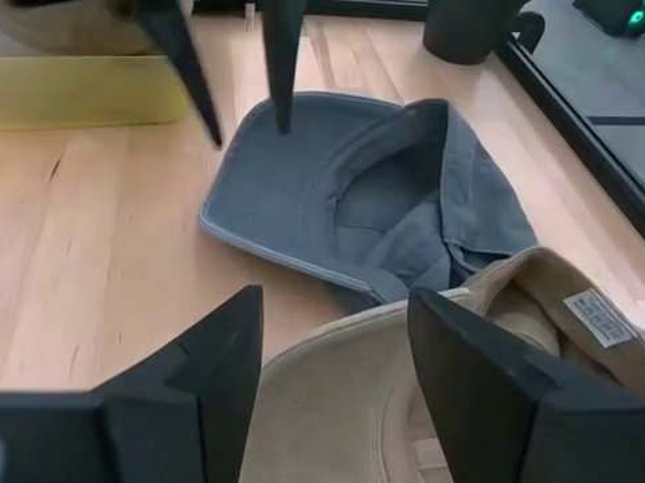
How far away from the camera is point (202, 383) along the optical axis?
60 mm

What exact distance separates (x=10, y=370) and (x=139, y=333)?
0.07 metres

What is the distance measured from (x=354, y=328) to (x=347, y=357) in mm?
18

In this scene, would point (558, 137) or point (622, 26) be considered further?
point (622, 26)

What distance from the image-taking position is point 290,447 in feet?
0.72

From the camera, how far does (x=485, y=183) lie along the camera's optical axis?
33.8cm

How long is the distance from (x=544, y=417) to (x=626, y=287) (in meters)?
0.34

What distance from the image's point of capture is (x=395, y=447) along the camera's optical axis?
0.728 feet

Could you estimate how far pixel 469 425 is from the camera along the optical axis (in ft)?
0.26

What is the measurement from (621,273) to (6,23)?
50.5cm

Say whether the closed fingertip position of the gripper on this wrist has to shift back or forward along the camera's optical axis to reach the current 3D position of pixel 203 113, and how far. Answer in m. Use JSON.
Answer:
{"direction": "forward", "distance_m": 0.072}

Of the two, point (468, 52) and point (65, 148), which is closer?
point (65, 148)

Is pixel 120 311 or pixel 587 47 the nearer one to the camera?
pixel 120 311

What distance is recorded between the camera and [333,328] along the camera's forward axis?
0.656 feet

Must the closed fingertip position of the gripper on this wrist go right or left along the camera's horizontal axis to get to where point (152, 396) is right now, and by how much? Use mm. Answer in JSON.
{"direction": "left", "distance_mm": 26}

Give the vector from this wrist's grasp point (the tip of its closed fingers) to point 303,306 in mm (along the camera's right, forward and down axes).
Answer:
(-16, 173, 24)

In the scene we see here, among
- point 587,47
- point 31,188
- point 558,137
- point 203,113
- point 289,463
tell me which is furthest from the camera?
point 587,47

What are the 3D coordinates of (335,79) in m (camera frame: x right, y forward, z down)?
(0.013, 0.469, -0.174)

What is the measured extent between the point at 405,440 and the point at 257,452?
7.4cm

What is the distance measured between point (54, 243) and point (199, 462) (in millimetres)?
278

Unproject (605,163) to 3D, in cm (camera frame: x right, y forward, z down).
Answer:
(26.2, 42.0, -7.3)

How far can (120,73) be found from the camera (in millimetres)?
331

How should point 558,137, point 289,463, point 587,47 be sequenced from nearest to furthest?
point 289,463
point 558,137
point 587,47

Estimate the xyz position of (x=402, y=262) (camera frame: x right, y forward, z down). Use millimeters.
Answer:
(53, 297, 14)

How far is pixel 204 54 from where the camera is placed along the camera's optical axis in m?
0.47

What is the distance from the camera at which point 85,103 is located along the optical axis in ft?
1.12

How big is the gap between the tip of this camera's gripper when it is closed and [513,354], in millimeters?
46
